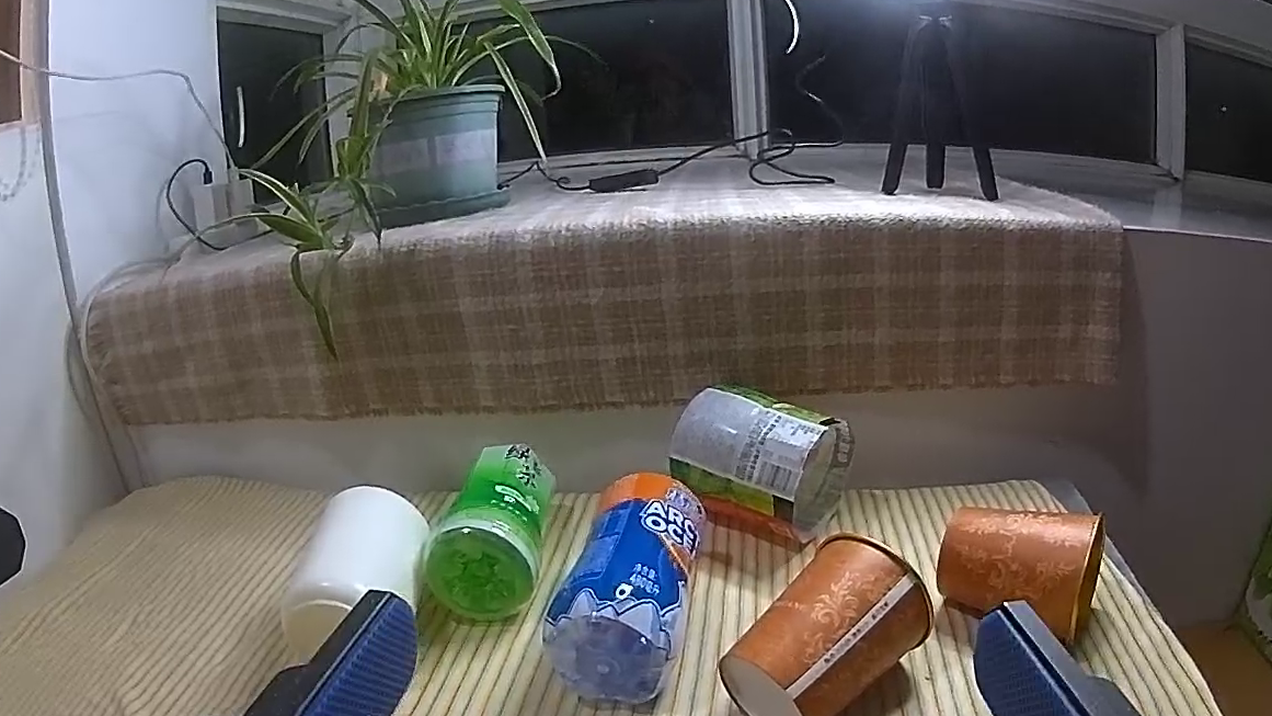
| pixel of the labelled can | x=756, y=461 |
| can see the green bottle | Yes. |
